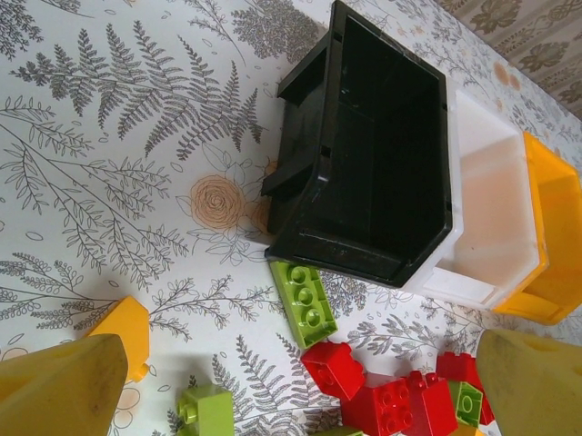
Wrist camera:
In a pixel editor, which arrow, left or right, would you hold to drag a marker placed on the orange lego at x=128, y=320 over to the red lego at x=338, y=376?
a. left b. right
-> b. right
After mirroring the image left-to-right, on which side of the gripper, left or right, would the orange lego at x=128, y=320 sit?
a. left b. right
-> b. right
